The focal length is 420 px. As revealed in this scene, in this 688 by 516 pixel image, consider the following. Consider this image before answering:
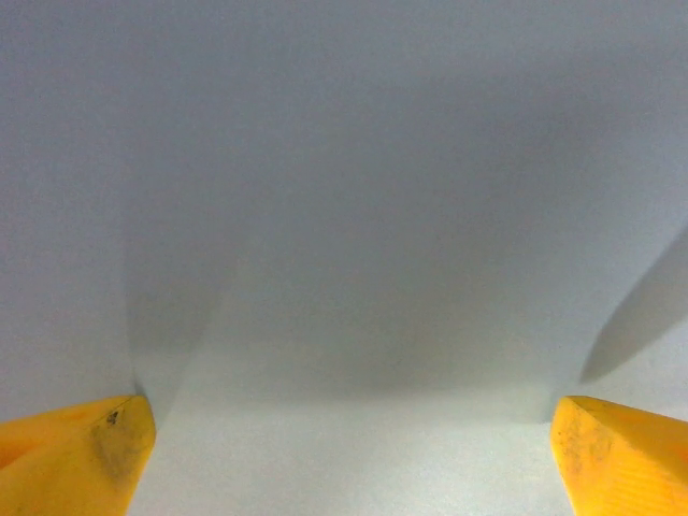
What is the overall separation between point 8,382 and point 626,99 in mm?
132

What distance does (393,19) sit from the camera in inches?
2.59

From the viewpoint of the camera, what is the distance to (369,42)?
67mm

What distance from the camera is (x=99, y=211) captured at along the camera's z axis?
0.248 ft

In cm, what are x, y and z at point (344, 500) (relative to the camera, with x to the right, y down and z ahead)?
(0.0, 6.0, 10.4)

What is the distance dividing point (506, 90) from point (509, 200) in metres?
0.019

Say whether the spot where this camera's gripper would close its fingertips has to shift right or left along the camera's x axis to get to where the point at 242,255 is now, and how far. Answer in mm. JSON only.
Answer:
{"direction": "left", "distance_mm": 20}

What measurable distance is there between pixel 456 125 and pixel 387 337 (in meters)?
0.043

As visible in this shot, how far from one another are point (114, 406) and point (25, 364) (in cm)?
2.3

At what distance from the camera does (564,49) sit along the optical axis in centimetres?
6.8

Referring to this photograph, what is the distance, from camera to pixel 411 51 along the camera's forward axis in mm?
68

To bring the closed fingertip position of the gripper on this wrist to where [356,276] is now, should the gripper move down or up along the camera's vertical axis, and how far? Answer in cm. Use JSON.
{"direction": "up", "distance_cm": 2.6}

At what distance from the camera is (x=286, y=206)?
0.076 meters

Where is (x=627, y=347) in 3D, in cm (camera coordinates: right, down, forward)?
(6.1, 1.9, 9.0)

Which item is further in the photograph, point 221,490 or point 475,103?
point 221,490

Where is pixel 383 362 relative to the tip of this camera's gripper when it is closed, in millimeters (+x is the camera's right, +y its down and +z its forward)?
(7, -8, -6)

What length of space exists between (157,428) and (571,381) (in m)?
0.093

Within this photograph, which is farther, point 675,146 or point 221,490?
point 221,490

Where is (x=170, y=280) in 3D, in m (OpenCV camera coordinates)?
(-0.033, 0.004, 0.081)

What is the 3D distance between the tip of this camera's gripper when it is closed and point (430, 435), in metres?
0.022

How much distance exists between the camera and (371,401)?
9.3 centimetres

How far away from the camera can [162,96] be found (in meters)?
0.069

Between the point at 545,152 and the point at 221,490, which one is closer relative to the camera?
the point at 545,152

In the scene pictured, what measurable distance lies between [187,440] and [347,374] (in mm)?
40

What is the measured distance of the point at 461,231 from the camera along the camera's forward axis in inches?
3.12
